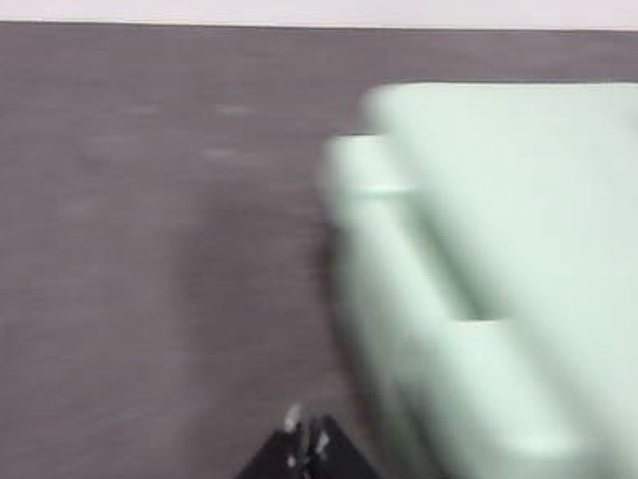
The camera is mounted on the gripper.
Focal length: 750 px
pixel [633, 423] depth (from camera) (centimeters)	17.1
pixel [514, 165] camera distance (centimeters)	28.2
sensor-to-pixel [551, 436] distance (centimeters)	17.5
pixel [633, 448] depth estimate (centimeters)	16.6
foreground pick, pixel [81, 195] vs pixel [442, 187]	pixel [442, 187]
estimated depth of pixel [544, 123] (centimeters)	31.8
